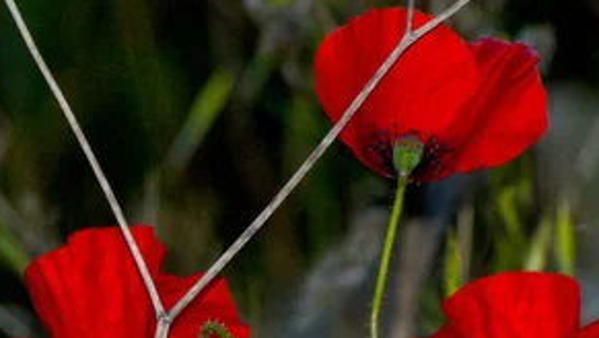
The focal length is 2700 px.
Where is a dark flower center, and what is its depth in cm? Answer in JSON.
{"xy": [425, 163], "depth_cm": 55.7}
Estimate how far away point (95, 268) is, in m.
0.550
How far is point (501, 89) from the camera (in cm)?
55.8
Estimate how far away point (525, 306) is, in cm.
54.2
